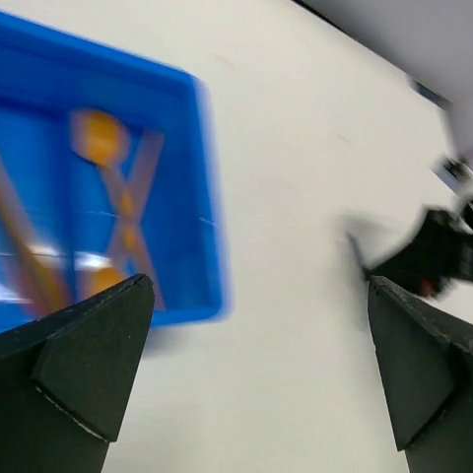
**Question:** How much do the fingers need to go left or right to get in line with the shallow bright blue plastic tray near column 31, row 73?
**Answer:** Left 6.6 inches

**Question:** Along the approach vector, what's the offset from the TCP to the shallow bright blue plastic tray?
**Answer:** 7.1 inches

